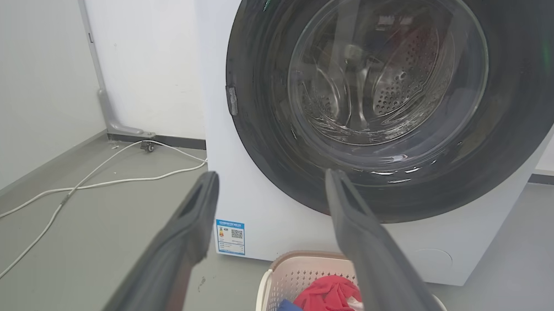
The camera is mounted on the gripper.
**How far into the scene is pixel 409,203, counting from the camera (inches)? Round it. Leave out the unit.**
18

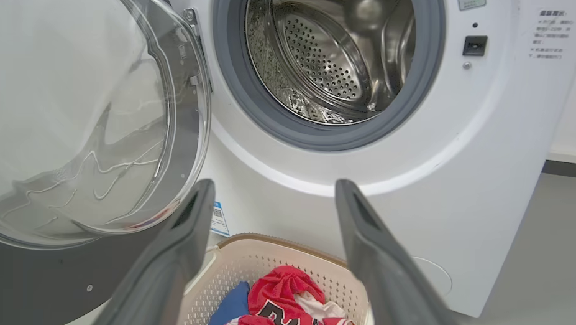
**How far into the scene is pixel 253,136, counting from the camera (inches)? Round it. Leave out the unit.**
23

